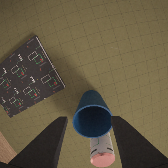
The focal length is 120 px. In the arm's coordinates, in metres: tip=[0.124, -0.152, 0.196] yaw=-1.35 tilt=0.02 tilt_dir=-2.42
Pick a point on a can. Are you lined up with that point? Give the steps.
Can: at (101, 151)
Going straight down, the gripper lands at: (88, 76)
Offset right in the image ≈ 0.025 m
Offset up in the image ≈ -0.125 m
Image right, in the arm's axes = (cos(yaw), sin(yaw)) = (cos(-1.35), sin(-1.35)) = (0.219, -0.976)
Image up, in the arm's axes = (-sin(yaw), cos(yaw)) = (0.976, 0.219)
Move = offset right × image right + offset up × image up = 0.025 × (0.219, -0.976) + (-0.125) × (0.976, 0.219) = (-0.117, -0.052) m
Target = tip + move = (0.124, -0.152) + (-0.117, -0.052) = (0.007, -0.204) m
Distance to move = √((-0.117)² + (-0.052)²) = 0.128 m
Lined up (within 0.02 m)? 0.128 ≥ 0.02, so no
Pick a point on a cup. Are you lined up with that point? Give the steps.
Cup: at (92, 116)
Going straight down, the gripper lands at: (88, 76)
Offset right in the image ≈ 0.009 m
Offset up in the image ≈ -0.092 m
Image right, in the arm's axes = (cos(yaw), sin(yaw)) = (cos(-1.35), sin(-1.35)) = (0.219, -0.976)
Image up, in the arm's axes = (-sin(yaw), cos(yaw)) = (0.976, 0.219)
Move = offset right × image right + offset up × image up = 0.009 × (0.219, -0.976) + (-0.092) × (0.976, 0.219) = (-0.088, -0.029) m
Target = tip + move = (0.124, -0.152) + (-0.088, -0.029) = (0.036, -0.181) m
Distance to move = √((-0.088)² + (-0.029)²) = 0.093 m
Lined up (within 0.02 m)? 0.093 ≥ 0.02, so no
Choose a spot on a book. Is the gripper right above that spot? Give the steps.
Book: at (25, 78)
Going straight down, the gripper lands at: (88, 76)
Offset right in the image ≈ -0.166 m
Offset up in the image ≈ 0.002 m
Image right, in the arm's axes = (cos(yaw), sin(yaw)) = (cos(-1.35), sin(-1.35)) = (0.219, -0.976)
Image up, in the arm's axes = (-sin(yaw), cos(yaw)) = (0.976, 0.219)
Move = offset right × image right + offset up × image up = -0.166 × (0.219, -0.976) + 0.002 × (0.976, 0.219) = (-0.034, 0.162) m
Target = tip + move = (0.124, -0.152) + (-0.034, 0.162) = (0.090, 0.010) m
Distance to move = √((-0.034)² + 0.162²) = 0.166 m
Lined up (within 0.02 m)? 0.166 ≥ 0.02, so no
